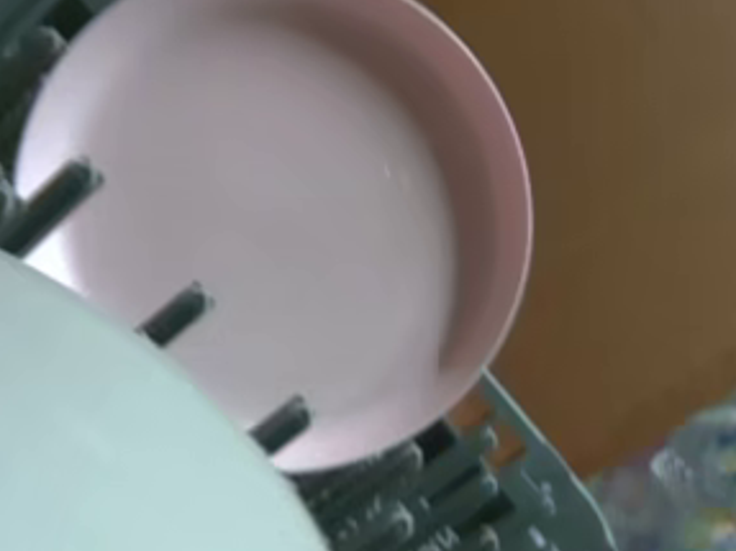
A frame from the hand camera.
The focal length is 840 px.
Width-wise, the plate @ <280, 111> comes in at 0.170 metres.
